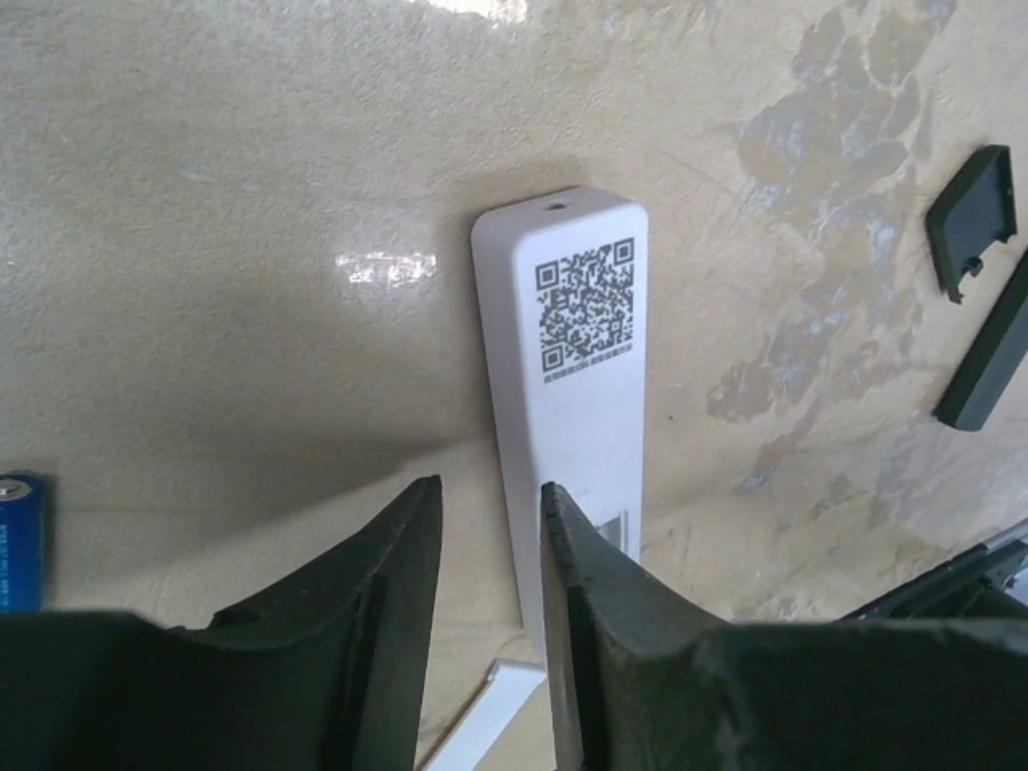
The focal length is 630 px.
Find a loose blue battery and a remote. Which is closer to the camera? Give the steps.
Loose blue battery: pixel (16, 540), depth: about 10.8 cm
Remote: pixel (582, 378), depth: about 14.5 cm
Depths: 10.8 < 14.5
Closer: loose blue battery
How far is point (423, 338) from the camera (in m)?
0.143
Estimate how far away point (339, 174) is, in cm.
11.8
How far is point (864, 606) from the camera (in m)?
0.405
